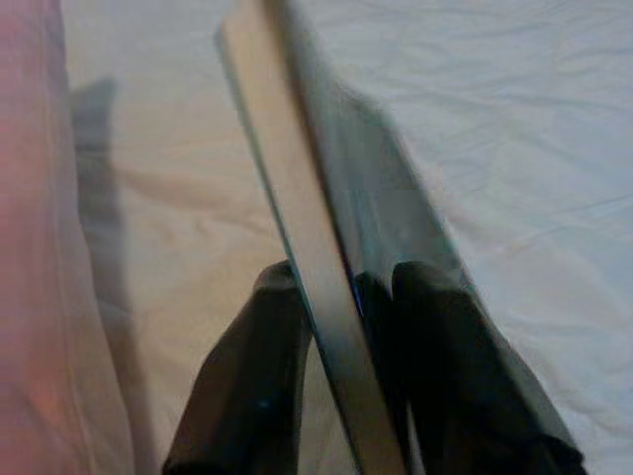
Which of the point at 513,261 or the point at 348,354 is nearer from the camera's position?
the point at 348,354

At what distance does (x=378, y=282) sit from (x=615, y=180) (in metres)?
0.24

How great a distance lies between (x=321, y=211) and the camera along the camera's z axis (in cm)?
7.2

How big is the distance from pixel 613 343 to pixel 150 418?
0.23m

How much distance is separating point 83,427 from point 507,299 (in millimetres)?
204

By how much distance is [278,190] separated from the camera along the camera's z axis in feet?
0.24

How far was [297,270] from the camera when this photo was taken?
0.237 ft

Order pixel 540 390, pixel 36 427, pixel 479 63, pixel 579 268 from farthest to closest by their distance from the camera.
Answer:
pixel 479 63 > pixel 579 268 > pixel 36 427 > pixel 540 390

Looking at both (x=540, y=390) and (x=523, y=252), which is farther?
(x=523, y=252)

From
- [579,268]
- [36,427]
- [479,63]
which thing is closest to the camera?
[36,427]

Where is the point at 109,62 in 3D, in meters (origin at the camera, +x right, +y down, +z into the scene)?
(-0.170, -0.143, 0.323)

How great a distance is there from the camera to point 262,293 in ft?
0.24

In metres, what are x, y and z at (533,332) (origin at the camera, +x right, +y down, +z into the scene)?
(0.109, 0.047, 0.203)

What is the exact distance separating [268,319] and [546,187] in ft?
0.77

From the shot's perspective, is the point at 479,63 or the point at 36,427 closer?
the point at 36,427

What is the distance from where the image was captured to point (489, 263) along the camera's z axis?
0.22 metres

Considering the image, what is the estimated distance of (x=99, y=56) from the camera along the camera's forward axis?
0.33 meters

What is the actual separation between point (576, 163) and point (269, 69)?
0.25m

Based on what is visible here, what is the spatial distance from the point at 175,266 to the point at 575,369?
216 mm

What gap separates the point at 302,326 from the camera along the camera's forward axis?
6.7 centimetres

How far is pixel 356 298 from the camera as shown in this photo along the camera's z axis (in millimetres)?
73

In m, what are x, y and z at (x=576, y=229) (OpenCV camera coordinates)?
(0.148, -0.006, 0.229)

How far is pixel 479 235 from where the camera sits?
0.748 feet
